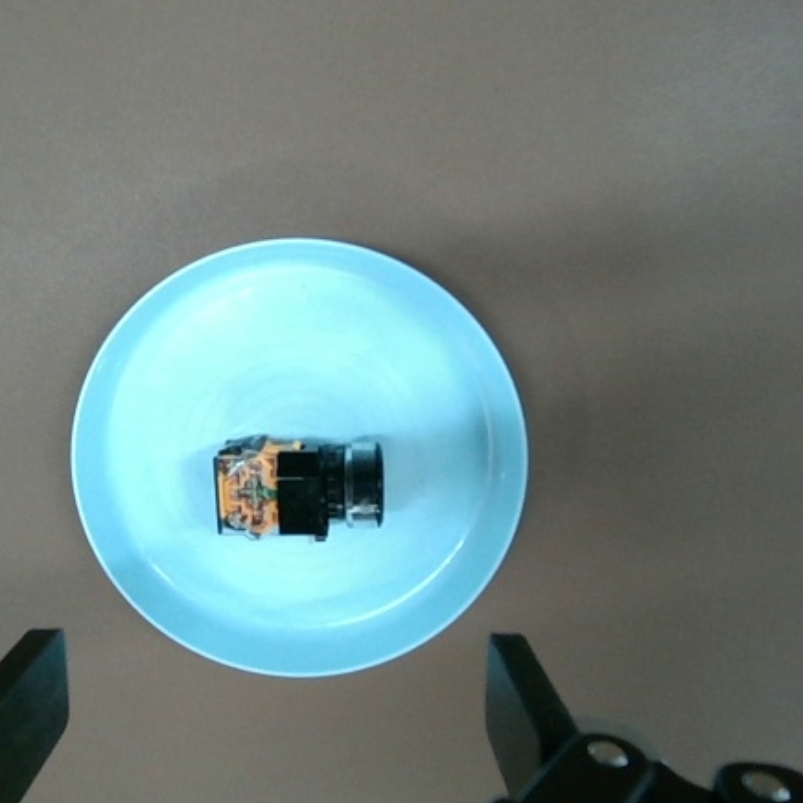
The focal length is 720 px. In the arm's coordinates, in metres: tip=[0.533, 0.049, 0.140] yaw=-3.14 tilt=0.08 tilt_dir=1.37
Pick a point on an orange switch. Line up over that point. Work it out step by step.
Orange switch: at (299, 492)
Where the gripper would land: (299, 511)
Gap right in the picture ≈ 0.000 m
Gap up in the picture ≈ 0.008 m
Picture right, in the arm's axes = (cos(yaw), sin(yaw)) = (cos(-3.14), sin(-3.14)) = (-1.000, -0.002)
Picture up, in the arm's axes = (-sin(yaw), cos(yaw)) = (0.002, -1.000)
Move = gap right · picture right + gap up · picture up = 0.000 · (-1.000, -0.002) + 0.008 · (0.002, -1.000) = (0.000, -0.008) m
Target = tip + move = (0.533, 0.049) + (0.000, -0.008) = (0.533, 0.041) m
Distance to move = √(0.000² + (-0.008)²) = 0.008 m
Lined up already (within 0.02 m)? 0.008 < 0.02, so yes
